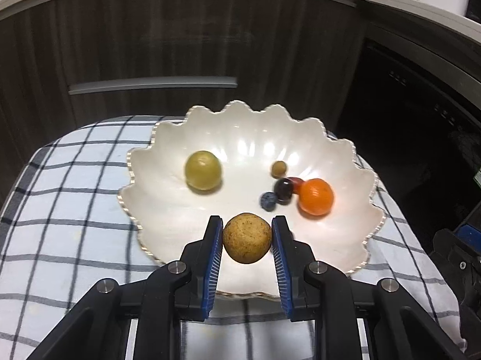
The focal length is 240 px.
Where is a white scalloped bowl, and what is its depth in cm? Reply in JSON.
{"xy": [170, 216], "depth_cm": 25.5}
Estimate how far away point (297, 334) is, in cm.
18.0
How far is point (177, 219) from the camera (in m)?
0.256
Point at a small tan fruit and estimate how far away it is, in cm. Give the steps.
Pixel: (246, 231)
Edge pixels: (229, 220), (264, 255)
Size in pixels = sqrt((264 - 229)^2 + (255 - 220)^2) = 49 px
True size: about 2.4 cm
Distance = focal length * true size / size in pixels = 240 * 2.4 / 49 = 11.8 cm
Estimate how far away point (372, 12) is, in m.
0.581
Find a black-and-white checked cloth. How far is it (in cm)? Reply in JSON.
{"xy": [64, 233], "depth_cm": 21.6}
